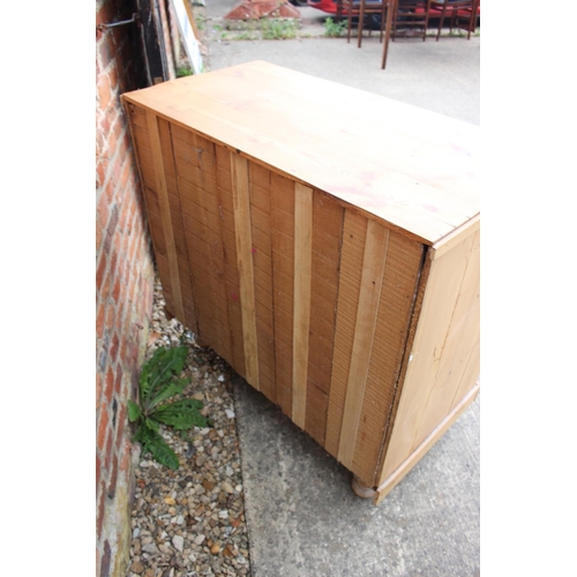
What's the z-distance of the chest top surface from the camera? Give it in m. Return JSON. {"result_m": 2.02}
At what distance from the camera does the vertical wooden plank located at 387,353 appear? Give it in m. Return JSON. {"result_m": 1.91}
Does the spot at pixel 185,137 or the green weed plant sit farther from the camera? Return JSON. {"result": "green weed plant"}
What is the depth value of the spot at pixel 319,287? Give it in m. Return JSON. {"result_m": 2.00}
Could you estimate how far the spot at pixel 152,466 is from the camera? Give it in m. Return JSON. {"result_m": 2.51}
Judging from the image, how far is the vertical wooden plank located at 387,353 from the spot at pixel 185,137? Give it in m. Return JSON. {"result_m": 0.84}
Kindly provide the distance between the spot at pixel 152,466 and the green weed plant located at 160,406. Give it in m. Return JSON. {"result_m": 0.22}
